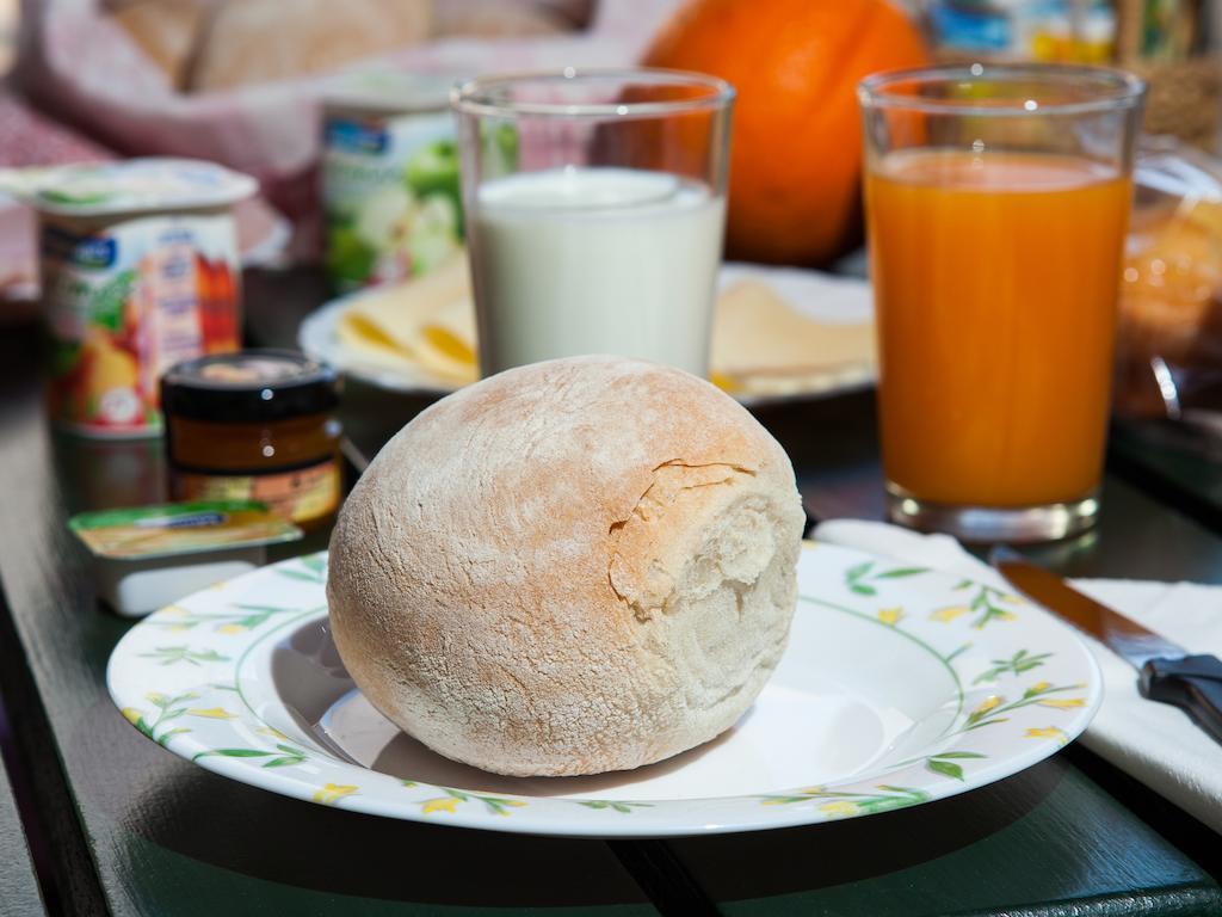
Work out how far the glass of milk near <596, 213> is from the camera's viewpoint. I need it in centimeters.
70.2
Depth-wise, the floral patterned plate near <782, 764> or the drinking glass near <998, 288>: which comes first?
floral patterned plate
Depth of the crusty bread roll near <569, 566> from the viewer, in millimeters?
502
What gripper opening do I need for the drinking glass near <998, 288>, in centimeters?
6.5
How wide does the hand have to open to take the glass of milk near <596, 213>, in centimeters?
7.3
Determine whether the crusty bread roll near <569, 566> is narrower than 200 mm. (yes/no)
yes
